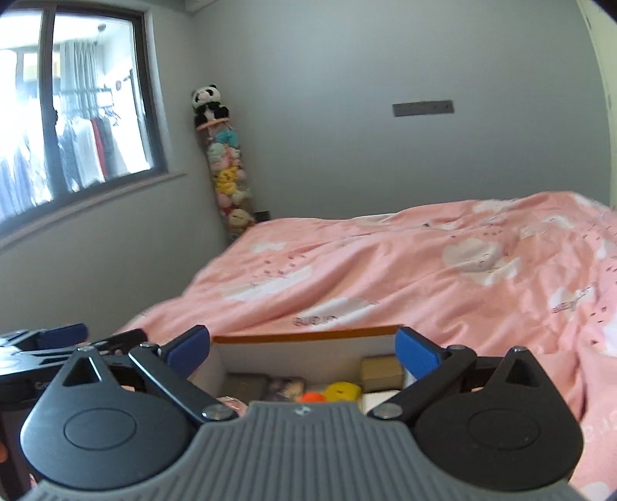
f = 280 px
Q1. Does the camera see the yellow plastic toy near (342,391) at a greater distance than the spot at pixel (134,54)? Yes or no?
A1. no

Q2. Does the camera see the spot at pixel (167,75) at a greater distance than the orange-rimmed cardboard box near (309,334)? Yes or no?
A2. yes

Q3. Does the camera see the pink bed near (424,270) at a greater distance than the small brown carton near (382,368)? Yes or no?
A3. yes

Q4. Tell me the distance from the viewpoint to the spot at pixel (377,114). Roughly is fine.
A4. Roughly 180 cm from the viewpoint.

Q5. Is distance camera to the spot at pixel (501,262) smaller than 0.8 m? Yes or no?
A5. yes

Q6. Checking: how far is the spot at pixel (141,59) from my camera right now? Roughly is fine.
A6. Its depth is about 150 cm.

